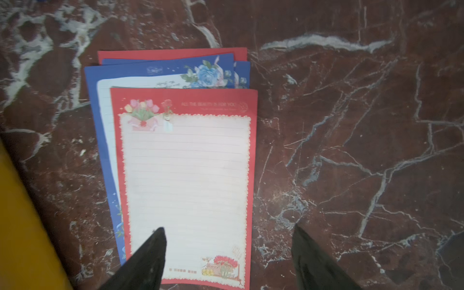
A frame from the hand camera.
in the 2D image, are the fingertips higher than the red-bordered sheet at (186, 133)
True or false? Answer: False.
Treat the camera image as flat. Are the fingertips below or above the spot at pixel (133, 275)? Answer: Above.
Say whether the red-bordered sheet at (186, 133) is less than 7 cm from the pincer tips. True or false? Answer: False.
